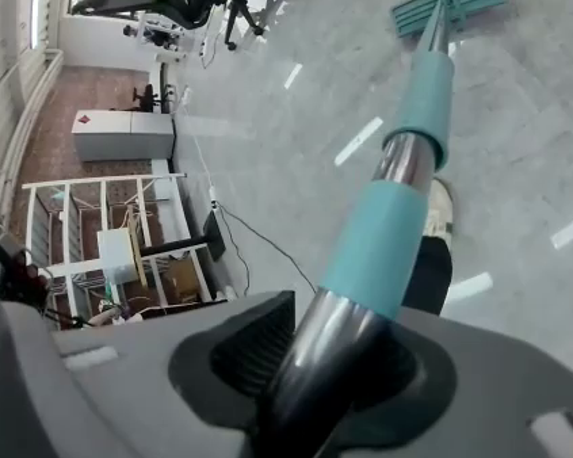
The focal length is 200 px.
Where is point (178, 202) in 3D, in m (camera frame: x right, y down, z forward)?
(-1.273, -0.277, 2.264)

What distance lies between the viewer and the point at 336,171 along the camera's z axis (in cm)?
71.6

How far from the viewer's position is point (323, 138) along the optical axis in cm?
72.7

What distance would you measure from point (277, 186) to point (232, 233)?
679 mm

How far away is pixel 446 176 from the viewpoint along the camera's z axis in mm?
446

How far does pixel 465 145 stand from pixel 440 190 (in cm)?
14.3

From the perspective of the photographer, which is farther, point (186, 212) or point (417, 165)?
point (186, 212)

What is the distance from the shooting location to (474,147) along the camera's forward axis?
14.33 inches

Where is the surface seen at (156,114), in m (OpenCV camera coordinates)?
(-1.979, -1.592, 2.488)

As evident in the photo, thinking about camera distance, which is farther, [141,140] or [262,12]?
[141,140]

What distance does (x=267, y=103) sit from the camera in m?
0.947

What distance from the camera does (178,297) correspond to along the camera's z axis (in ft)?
6.393

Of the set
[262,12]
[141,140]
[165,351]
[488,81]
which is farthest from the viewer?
[141,140]

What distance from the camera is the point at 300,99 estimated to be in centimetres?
77.3

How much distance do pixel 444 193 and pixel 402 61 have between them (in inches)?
16.61

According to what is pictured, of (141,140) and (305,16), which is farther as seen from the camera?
(141,140)

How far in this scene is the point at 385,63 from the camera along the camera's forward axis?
45.8cm

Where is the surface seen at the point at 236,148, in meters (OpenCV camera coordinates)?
(-0.344, -0.525, 1.273)

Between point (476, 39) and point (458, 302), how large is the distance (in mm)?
758

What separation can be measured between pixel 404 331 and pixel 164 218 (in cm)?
297.2

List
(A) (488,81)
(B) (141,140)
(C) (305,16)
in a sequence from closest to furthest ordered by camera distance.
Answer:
(A) (488,81)
(C) (305,16)
(B) (141,140)

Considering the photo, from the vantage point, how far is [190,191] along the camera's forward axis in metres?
2.314

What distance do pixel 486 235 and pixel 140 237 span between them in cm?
253.3
